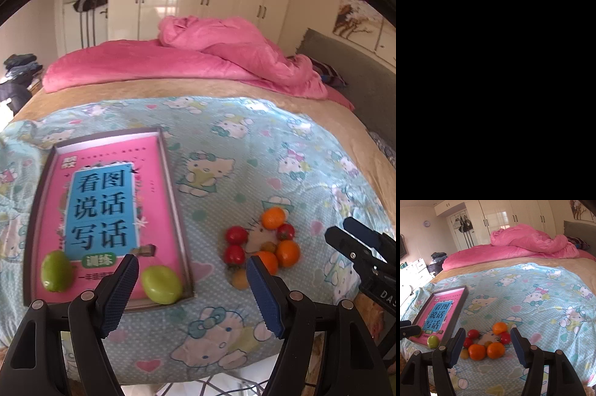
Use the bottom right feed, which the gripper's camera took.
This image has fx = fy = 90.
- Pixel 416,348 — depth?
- 20.3 centimetres
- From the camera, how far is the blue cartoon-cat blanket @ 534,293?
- 33.0 centimetres
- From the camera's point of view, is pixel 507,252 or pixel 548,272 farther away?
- pixel 507,252
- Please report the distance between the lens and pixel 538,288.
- 34.5 centimetres
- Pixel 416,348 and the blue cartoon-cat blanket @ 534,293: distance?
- 49.9 centimetres
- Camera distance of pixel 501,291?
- 38.0 centimetres
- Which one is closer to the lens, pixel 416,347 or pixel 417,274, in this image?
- pixel 416,347
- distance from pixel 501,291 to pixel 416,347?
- 41.9 centimetres
